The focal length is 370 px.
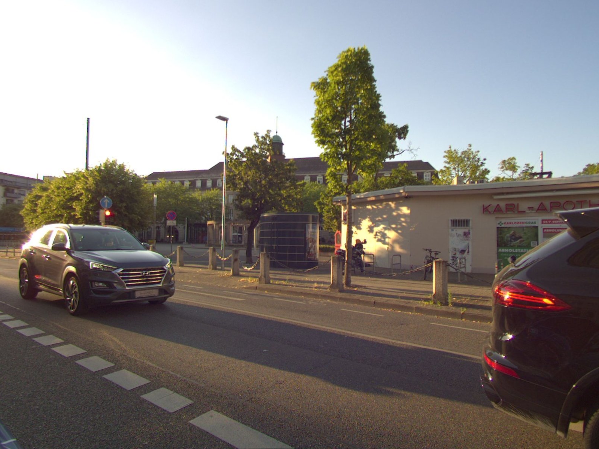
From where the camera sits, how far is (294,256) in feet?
58.7

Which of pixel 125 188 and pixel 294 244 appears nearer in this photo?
pixel 294 244

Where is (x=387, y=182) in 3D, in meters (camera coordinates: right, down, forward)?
(6.82, -3.20, 29.62)

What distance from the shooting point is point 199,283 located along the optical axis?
13.5m

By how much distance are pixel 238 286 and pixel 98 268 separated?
6.46 m

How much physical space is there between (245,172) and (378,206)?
28.1 ft

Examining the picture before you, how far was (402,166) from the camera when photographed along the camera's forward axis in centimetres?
2977

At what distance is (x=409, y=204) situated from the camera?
18772 mm

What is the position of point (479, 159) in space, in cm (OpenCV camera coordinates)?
(1576, -552, 3397)

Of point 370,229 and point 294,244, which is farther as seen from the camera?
point 370,229

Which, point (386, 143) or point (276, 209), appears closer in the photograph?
point (386, 143)

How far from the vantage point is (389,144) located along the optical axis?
11842 millimetres

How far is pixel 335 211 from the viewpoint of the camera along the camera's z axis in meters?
31.8

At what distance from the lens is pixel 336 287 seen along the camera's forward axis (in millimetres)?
10592

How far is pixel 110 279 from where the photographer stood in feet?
20.7

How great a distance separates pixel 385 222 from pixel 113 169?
21098 mm

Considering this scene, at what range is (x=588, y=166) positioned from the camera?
73.0 meters

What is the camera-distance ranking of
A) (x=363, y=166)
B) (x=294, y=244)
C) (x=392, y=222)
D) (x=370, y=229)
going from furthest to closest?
(x=370, y=229)
(x=392, y=222)
(x=294, y=244)
(x=363, y=166)

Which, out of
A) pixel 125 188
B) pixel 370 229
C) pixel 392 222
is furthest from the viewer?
pixel 125 188

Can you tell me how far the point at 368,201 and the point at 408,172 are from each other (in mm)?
10210

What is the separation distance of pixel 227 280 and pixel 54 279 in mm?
7342

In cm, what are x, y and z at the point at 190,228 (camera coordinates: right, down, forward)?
(-2301, 90, 7739)

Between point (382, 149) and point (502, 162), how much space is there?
32.9m
